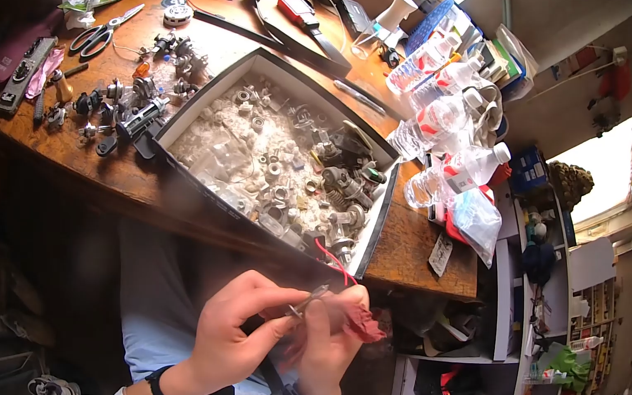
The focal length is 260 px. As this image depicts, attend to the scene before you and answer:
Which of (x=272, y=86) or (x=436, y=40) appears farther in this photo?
(x=436, y=40)

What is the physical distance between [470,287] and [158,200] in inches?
27.50

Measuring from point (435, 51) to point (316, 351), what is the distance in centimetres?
62.8

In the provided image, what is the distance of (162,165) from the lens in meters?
0.29

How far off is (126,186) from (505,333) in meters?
1.37

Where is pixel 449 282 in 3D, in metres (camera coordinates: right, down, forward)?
(0.307, 0.191, 0.501)

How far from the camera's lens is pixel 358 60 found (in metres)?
0.58

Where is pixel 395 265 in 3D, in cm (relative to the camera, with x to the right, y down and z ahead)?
(14.3, 12.0, 42.8)

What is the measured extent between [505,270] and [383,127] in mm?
935

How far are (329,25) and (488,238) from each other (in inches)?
27.10

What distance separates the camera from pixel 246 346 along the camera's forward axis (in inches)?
7.23

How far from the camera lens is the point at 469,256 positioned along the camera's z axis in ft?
1.85

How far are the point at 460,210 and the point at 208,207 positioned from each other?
1.608 ft

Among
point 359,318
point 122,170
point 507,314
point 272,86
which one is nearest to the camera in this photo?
point 359,318

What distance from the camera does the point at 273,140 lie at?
0.39 m

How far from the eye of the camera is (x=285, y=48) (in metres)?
0.46

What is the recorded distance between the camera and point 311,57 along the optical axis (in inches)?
18.60

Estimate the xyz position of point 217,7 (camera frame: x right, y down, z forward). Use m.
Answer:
(-0.217, -0.427, 0.422)

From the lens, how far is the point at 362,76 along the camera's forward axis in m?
0.56

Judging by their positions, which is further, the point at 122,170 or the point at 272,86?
the point at 272,86

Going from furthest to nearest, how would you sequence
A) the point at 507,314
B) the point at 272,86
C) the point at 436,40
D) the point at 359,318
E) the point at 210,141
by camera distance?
the point at 507,314, the point at 436,40, the point at 272,86, the point at 210,141, the point at 359,318

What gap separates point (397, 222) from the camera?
46.3 cm

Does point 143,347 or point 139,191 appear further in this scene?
point 143,347
